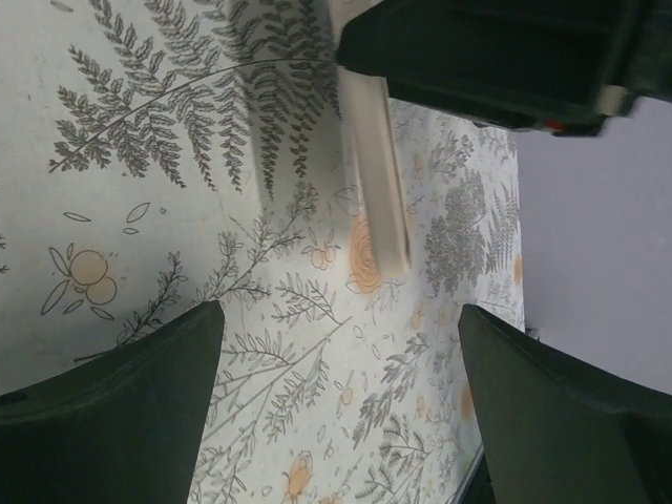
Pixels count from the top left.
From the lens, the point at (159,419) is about 100 millimeters away.
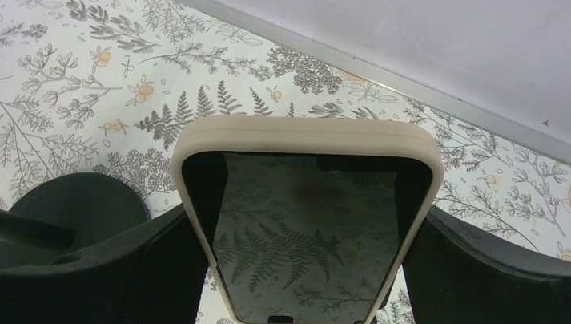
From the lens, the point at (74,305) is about 61 millimeters away.
